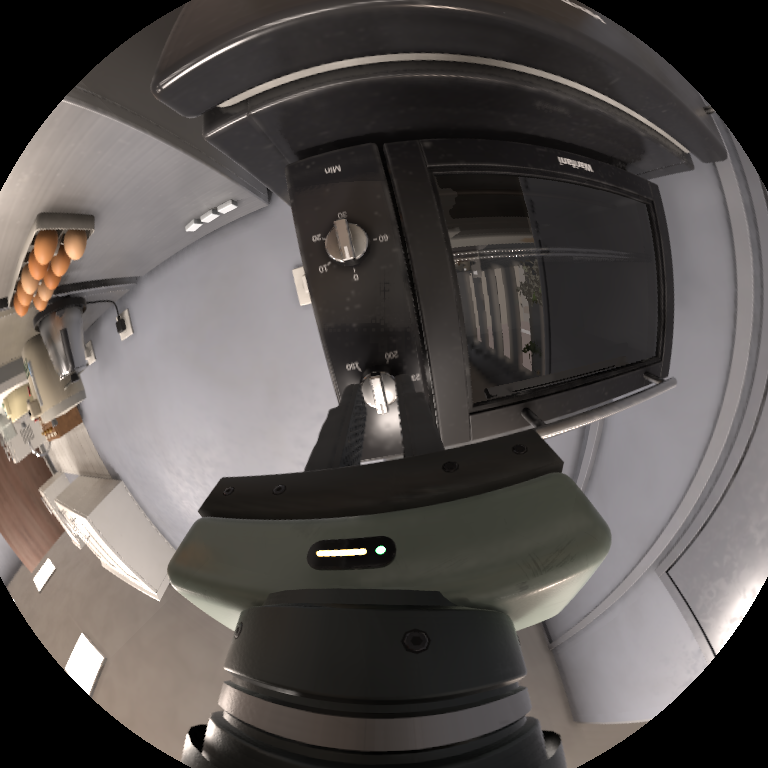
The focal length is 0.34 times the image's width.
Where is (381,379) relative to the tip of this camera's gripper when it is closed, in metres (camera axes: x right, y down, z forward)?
(0.001, -0.011, -0.006)

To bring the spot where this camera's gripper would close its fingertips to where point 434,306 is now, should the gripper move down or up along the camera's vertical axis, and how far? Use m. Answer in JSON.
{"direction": "up", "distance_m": 0.065}

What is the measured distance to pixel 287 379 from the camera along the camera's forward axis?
58.6 centimetres

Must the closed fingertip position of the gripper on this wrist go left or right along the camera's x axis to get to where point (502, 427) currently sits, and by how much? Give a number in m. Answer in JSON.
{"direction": "right", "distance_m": 0.112}

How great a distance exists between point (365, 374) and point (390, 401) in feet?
0.092

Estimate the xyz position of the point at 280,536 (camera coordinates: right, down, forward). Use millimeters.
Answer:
(-25, 36, 51)

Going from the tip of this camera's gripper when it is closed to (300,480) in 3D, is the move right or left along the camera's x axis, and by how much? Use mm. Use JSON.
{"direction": "left", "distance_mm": 23}

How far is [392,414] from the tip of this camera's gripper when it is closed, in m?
0.037

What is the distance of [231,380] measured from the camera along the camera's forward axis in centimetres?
58.5

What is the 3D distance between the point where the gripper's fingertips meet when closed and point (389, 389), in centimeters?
1.1

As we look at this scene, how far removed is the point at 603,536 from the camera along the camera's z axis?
31 millimetres

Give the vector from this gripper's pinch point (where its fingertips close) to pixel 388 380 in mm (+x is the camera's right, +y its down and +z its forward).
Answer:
(6, -10, 5)

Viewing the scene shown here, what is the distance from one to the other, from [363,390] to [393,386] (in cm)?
2.3

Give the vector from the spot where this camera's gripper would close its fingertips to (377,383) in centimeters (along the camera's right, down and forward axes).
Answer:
(-0.2, -0.8, -0.6)

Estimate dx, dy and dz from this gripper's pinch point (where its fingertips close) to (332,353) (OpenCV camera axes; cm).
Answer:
(-3.8, -3.1, 1.2)

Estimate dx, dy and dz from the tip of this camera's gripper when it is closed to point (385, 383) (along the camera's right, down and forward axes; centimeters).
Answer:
(0.4, -0.8, 0.6)

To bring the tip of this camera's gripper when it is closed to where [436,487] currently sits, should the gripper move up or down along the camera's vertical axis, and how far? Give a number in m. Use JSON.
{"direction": "down", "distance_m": 0.018}

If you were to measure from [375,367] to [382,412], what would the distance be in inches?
1.37

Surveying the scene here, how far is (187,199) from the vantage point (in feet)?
0.884

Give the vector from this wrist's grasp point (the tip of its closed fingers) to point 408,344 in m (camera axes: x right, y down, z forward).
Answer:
(0.021, -0.038, 0.010)
